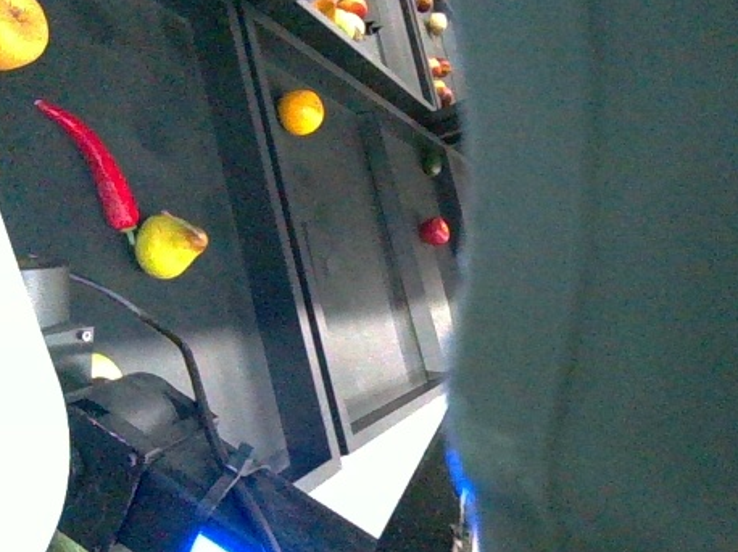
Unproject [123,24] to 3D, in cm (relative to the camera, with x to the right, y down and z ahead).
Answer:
(-30.9, -31.8, 84.2)

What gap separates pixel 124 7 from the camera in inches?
33.60

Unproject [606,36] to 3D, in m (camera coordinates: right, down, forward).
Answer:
(0.023, -0.024, 0.062)

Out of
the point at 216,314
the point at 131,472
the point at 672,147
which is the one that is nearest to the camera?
the point at 672,147

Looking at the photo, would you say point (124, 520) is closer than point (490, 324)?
No

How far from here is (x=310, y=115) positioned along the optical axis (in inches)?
46.39

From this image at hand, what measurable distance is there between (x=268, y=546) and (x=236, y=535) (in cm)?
1.8

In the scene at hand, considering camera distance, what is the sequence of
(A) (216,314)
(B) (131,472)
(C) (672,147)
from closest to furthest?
1. (C) (672,147)
2. (B) (131,472)
3. (A) (216,314)

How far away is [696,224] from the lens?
0.06 m

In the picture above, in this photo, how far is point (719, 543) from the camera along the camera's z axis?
0.226 feet

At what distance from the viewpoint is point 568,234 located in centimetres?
6.9

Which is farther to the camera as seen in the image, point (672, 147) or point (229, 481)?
point (229, 481)

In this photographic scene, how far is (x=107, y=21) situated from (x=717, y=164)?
0.89 m

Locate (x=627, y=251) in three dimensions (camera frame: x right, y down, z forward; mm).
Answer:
(27, -3, 66)

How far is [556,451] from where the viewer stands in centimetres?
7.5

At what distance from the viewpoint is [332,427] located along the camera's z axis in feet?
3.01

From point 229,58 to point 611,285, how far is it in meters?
0.98

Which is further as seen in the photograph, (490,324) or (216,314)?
(216,314)

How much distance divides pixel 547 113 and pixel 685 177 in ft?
0.05

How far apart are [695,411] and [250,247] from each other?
0.90 meters

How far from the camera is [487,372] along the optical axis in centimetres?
8.1

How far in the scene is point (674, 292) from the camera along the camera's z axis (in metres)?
0.07

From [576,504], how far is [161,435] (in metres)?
0.27
